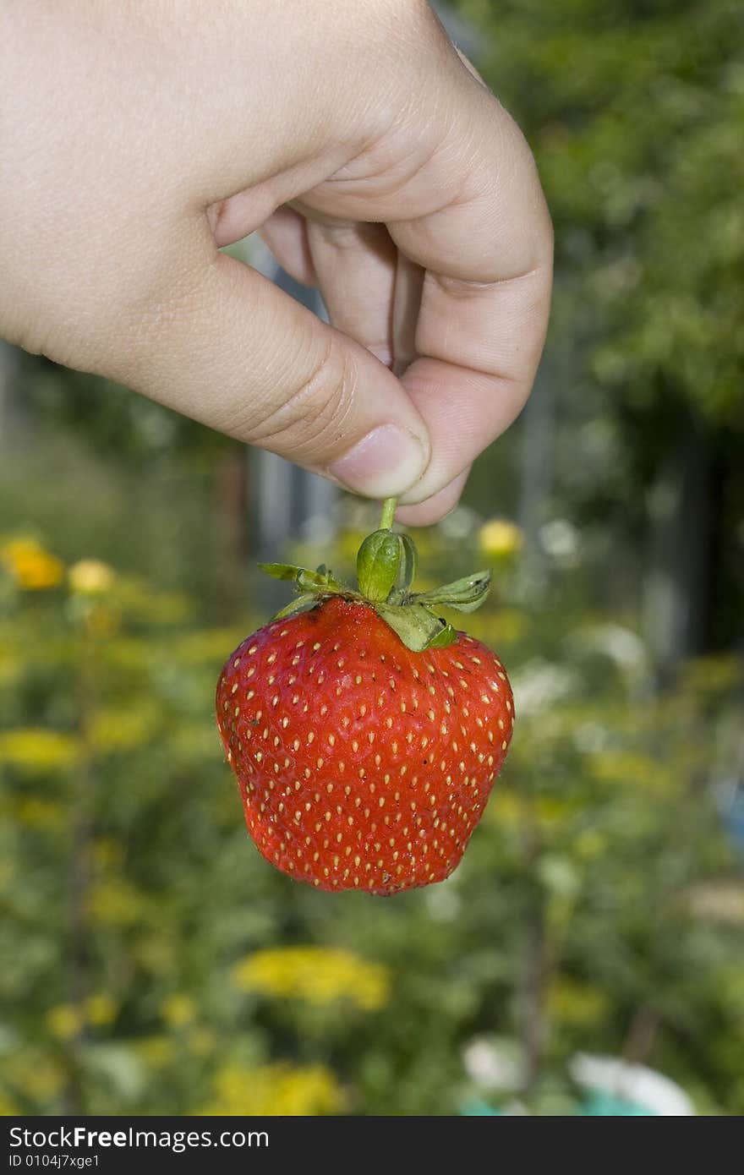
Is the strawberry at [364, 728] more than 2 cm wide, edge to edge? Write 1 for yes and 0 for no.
1
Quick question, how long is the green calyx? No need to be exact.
I'd guess 3 cm.
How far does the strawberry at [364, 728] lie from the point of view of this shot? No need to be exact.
That's 28 cm.
